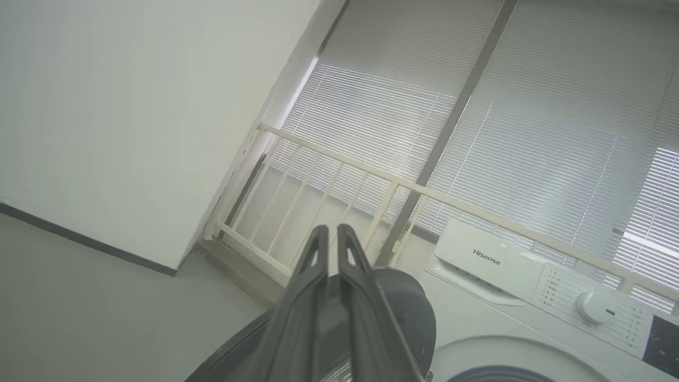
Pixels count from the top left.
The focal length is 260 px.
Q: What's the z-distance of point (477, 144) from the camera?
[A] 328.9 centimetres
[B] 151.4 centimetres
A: B
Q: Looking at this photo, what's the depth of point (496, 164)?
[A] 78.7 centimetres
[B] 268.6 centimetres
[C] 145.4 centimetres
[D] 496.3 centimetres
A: C
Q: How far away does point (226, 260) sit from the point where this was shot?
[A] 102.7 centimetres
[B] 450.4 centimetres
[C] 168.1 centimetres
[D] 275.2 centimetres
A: C
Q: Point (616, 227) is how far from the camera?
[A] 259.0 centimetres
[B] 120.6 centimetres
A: B
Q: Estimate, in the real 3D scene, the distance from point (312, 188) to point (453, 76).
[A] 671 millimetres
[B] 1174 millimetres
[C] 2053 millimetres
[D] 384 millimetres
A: B
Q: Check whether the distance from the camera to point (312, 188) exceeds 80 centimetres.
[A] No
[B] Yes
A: B
